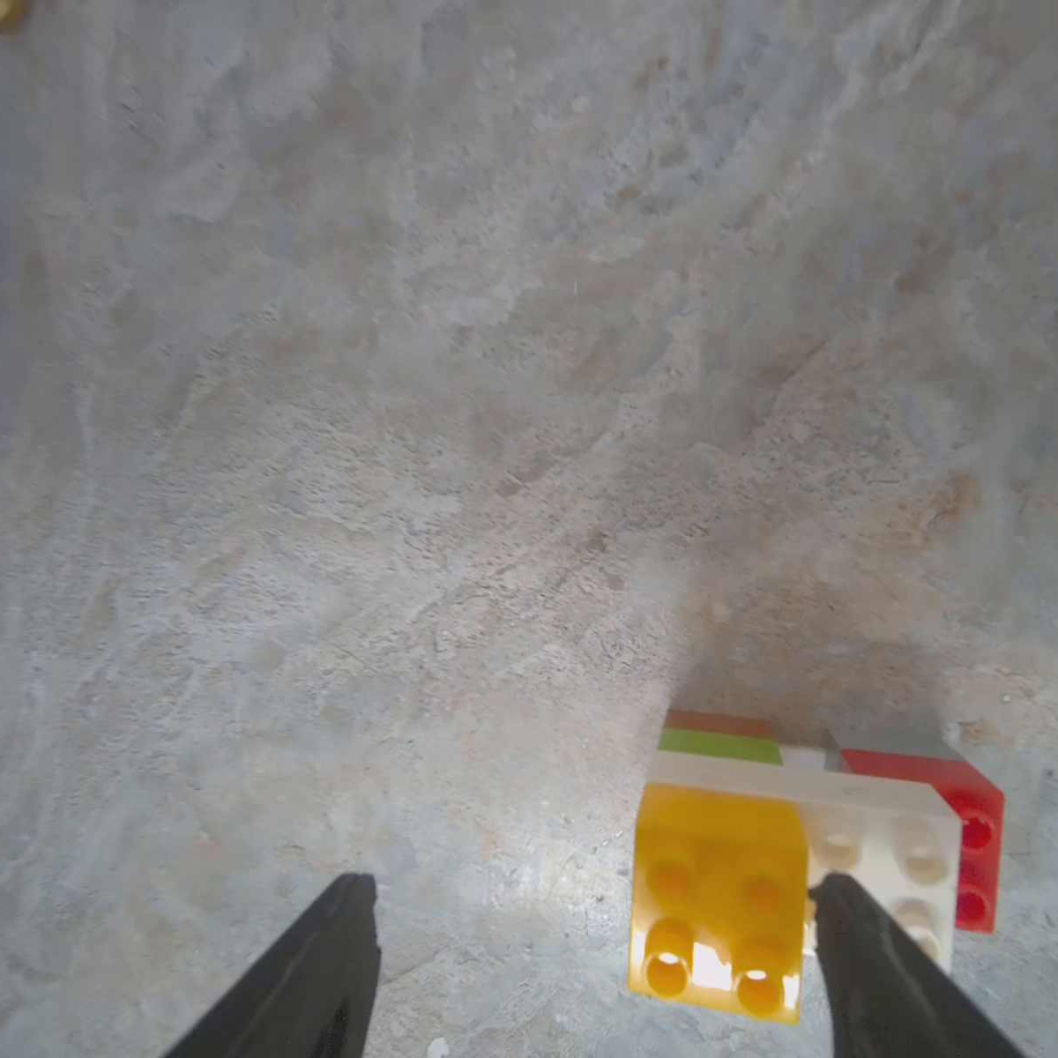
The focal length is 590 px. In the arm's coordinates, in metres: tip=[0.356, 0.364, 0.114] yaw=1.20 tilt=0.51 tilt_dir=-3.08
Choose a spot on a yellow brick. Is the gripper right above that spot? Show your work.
Yellow brick: pixel (714, 880)
Spot straight below the gripper: (626, 823)
Gap right in the image ≈ 0.018 m
Gap up in the image ≈ -0.008 m
Image right, in the arm's axes = (cos(yaw), sin(yaw)) = (cos(1.20), sin(1.20)) = (0.362, 0.932)
Image up, in the arm's axes = (-sin(yaw), cos(yaw)) = (-0.932, 0.362)
Move = gap right · image right + gap up · image up = 0.018 · (0.362, 0.932) + (-0.008) · (-0.932, 0.362) = (0.014, 0.014) m
Goal = tip + move = (0.356, 0.364) + (0.014, 0.014) = (0.370, 0.378) m
Distance to move = √(0.014² + 0.014²) = 0.01980 m
Lined up (within 0.02 m)? 0.01980 < 0.02, so yes
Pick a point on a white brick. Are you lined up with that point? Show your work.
White brick: pixel (893, 843)
Spot straight below the gripper: (626, 823)
Gap right in the image ≈ 0.054 m
Gap up in the image ≈ -0.003 m
Image right, in the arm's axes = (cos(yaw), sin(yaw)) = (cos(1.20), sin(1.20)) = (0.362, 0.932)
Image up, in the arm's axes = (-sin(yaw), cos(yaw)) = (-0.932, 0.362)
Move = gap right · image right + gap up · image up = 0.054 · (0.362, 0.932) + (-0.003) · (-0.932, 0.362) = (0.022, 0.049) m
Goal = tip + move = (0.356, 0.364) + (0.022, 0.049) = (0.378, 0.413) m
Distance to move = √(0.022² + 0.049²) = 0.054 m
Lined up (within 0.02 m)? 0.054 ≥ 0.02, so no
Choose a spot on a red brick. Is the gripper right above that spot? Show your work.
Red brick: pixel (976, 825)
Spot straight below the gripper: (626, 823)
Gap right in the image ≈ 0.076 m
Gap up in the image ≈ -0.006 m
Image right, in the arm's axes = (cos(yaw), sin(yaw)) = (cos(1.20), sin(1.20)) = (0.362, 0.932)
Image up, in the arm's axes = (-sin(yaw), cos(yaw)) = (-0.932, 0.362)
Move = gap right · image right + gap up · image up = 0.076 · (0.362, 0.932) + (-0.006) · (-0.932, 0.362) = (0.033, 0.069) m
Goal = tip + move = (0.356, 0.364) + (0.033, 0.069) = (0.389, 0.433) m
Distance to move = √(0.033² + 0.069²) = 0.076 m
Lined up (within 0.02 m)? 0.076 ≥ 0.02, so no
